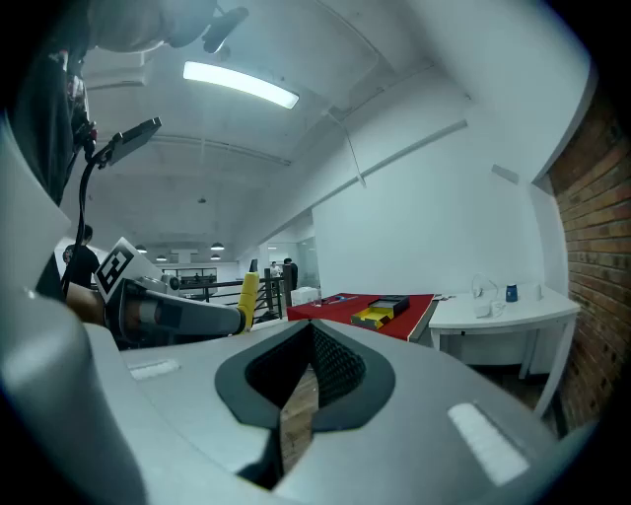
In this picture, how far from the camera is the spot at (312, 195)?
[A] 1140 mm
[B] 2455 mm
B
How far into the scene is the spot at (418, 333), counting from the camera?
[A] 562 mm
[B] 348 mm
A
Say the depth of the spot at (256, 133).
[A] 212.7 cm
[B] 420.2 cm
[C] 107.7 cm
A
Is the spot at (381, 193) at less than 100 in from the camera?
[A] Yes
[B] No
A
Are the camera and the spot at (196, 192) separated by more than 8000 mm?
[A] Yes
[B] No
B
